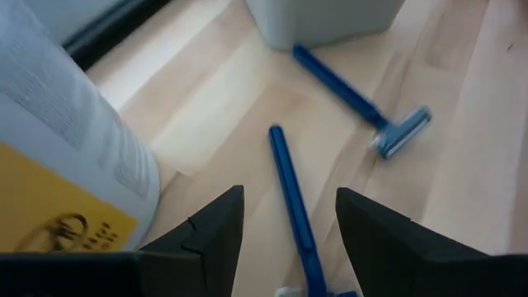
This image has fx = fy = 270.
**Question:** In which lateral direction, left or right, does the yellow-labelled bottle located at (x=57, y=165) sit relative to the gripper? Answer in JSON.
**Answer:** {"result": "left"}

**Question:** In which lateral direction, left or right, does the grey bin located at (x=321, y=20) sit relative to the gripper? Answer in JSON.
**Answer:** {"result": "right"}

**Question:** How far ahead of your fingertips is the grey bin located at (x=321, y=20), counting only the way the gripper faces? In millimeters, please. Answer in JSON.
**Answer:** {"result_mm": 126}

